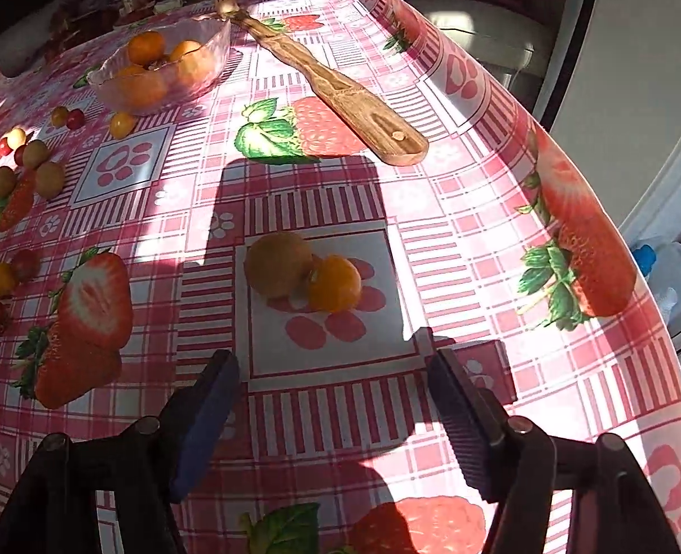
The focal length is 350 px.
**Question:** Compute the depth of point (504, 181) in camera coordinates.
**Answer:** The camera is 155 millimetres from point (504, 181).

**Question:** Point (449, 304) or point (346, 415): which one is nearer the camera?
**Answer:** Point (346, 415) is in front.

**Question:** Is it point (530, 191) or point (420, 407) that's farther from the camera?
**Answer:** Point (530, 191) is more distant.

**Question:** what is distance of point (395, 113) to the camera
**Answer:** Depth: 198 millimetres.

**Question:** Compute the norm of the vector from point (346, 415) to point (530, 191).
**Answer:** Roughly 127 millimetres in a straight line.

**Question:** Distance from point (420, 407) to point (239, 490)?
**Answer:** roughly 71 millimetres

